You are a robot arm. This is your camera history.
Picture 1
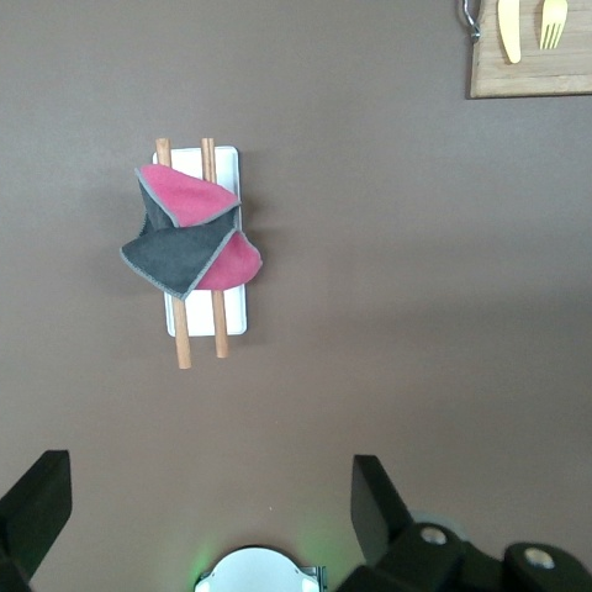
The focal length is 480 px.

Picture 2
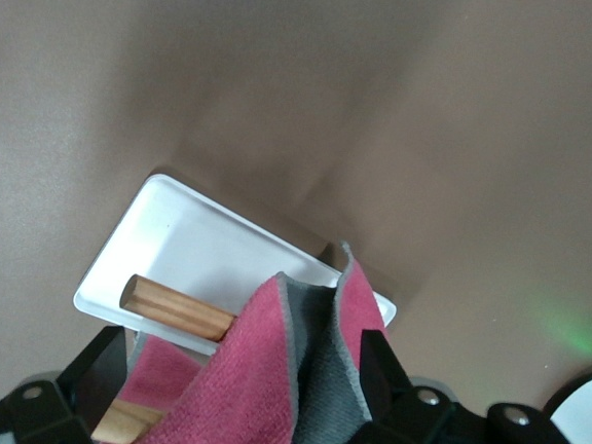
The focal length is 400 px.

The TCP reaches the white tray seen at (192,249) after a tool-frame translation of 1.6 inches left, 0.8 inches up and 4.2 inches forward.
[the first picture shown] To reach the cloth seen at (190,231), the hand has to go left.
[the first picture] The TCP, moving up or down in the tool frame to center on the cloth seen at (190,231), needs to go 4.1 inches up.
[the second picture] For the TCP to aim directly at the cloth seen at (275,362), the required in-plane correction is 0.5 inches right and 0.3 inches down.
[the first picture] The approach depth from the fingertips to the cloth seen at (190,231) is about 12.8 inches.
